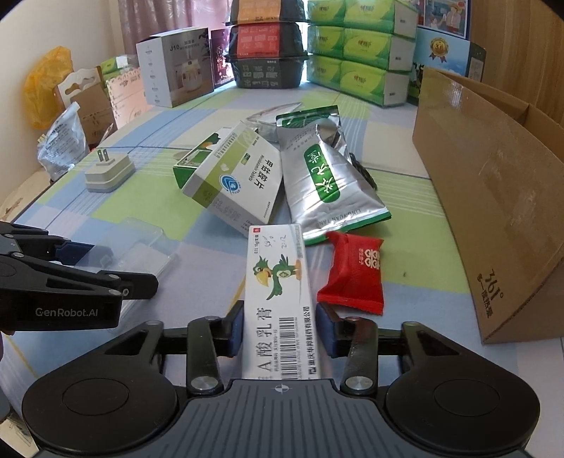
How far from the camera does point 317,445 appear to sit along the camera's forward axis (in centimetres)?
3.9

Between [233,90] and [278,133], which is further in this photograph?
[233,90]

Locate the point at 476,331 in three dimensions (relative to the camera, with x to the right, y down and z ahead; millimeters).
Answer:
(145, 65, 148)

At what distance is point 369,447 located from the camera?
3.7 cm

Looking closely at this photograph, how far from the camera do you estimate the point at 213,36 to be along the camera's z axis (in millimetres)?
485

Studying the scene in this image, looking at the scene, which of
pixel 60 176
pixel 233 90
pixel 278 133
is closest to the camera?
pixel 278 133

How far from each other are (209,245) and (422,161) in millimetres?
293

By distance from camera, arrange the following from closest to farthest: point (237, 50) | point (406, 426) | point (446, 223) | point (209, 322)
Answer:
point (406, 426) → point (209, 322) → point (446, 223) → point (237, 50)

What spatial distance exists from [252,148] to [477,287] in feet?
0.778

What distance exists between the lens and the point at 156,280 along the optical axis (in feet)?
0.558

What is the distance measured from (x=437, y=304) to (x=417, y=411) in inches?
6.02

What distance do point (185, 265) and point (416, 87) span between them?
1.987 ft

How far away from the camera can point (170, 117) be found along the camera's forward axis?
0.464 m

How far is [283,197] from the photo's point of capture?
0.851 ft

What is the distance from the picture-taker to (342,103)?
0.482 meters

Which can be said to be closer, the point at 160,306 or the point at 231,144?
the point at 160,306

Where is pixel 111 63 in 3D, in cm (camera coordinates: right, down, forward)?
(-90.3, -96.3, 94.7)

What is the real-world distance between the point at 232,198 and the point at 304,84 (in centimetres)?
55.8

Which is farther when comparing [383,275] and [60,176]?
[60,176]

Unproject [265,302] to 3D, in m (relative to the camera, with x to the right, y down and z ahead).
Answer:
(-0.008, 0.030, 0.134)

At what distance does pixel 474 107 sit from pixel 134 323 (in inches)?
12.63

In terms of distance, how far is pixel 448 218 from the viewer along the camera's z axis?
22.9cm

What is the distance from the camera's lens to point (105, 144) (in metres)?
0.410
